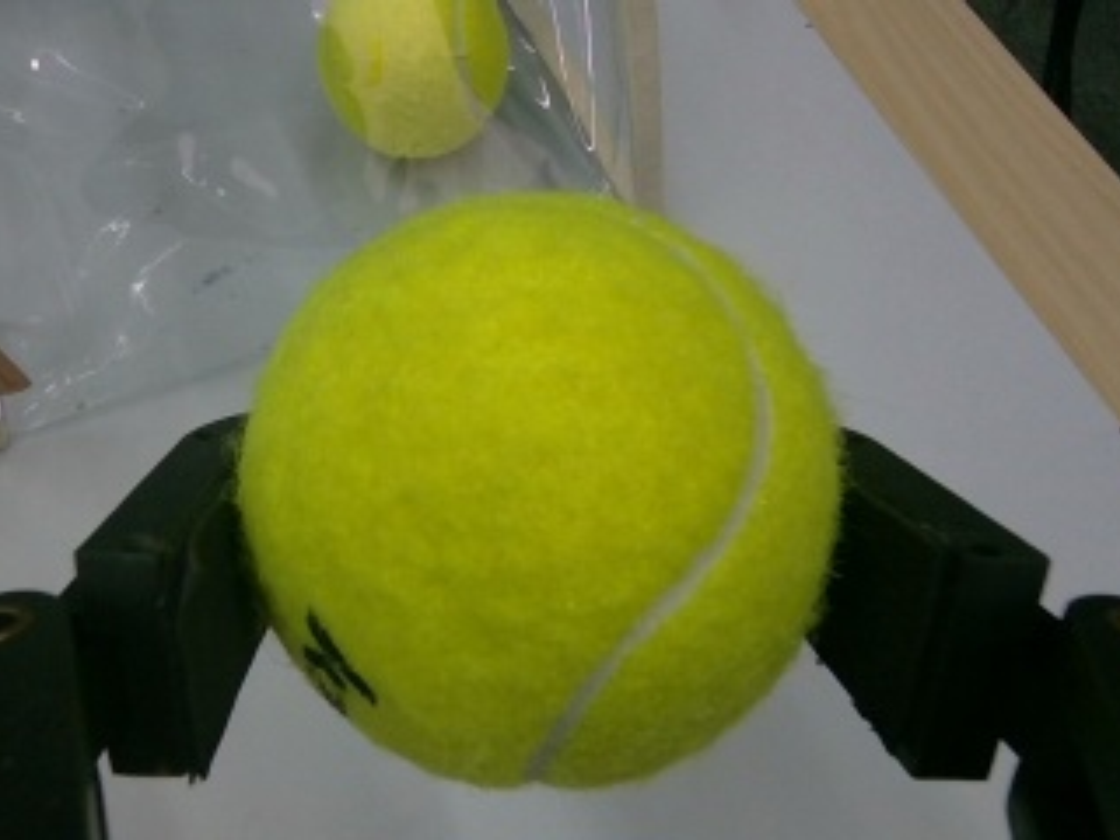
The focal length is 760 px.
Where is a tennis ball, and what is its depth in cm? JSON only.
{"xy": [537, 460], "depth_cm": 6.2}
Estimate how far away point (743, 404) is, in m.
0.067
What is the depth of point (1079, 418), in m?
0.261
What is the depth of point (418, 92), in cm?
24.5
